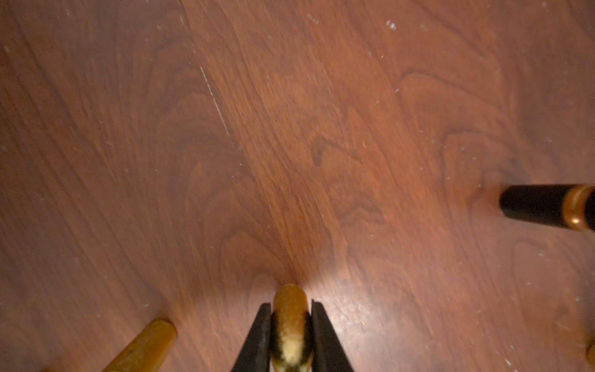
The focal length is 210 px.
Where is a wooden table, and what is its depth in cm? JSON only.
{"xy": [290, 129], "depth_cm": 11.7}
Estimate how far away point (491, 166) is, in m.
0.12
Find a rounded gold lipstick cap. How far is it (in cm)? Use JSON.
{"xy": [290, 325], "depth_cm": 7.7}
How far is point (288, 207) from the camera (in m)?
0.12
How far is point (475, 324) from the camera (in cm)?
12.7
